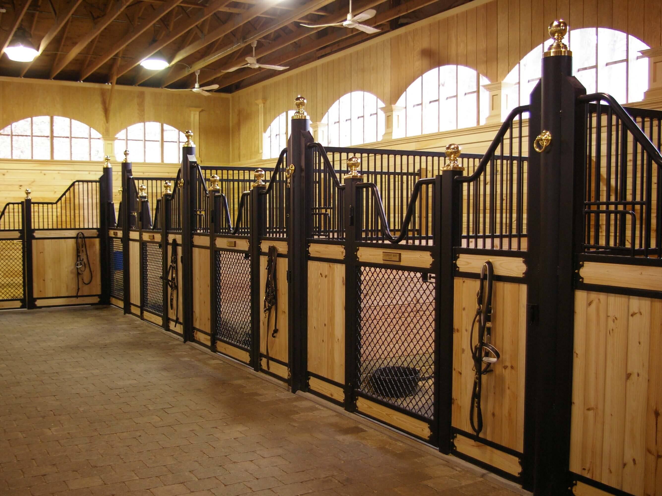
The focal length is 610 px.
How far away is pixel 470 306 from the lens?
3320 mm

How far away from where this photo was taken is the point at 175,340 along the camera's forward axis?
705 centimetres

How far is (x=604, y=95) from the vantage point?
101 inches

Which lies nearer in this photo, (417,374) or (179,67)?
(417,374)

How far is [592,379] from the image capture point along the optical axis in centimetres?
269

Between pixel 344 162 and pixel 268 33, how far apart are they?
3.04 m

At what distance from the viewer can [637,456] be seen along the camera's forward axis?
99.1 inches

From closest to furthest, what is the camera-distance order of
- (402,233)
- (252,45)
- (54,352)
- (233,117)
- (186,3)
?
(402,233)
(54,352)
(186,3)
(252,45)
(233,117)

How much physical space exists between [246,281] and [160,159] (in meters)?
11.2

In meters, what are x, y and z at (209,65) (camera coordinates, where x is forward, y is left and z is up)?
(15.48, 3.06, 4.61)

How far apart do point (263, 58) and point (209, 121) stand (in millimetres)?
3012

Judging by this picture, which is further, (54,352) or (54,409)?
(54,352)

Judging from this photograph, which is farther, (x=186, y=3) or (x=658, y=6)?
(x=186, y=3)

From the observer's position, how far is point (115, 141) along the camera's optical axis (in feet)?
50.9

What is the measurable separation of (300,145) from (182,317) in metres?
3.12

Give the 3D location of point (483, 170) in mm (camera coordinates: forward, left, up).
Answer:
(3287, -818, 416)

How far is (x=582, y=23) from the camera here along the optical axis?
26.0 feet

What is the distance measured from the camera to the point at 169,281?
23.9ft

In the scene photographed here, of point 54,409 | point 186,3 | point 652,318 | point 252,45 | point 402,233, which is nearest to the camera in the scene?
point 652,318

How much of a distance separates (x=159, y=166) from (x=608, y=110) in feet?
47.2

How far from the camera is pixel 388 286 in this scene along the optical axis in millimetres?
3934

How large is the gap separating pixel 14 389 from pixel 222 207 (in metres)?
2.50

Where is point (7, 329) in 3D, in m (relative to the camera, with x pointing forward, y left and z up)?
(7.79, 4.10, -1.03)
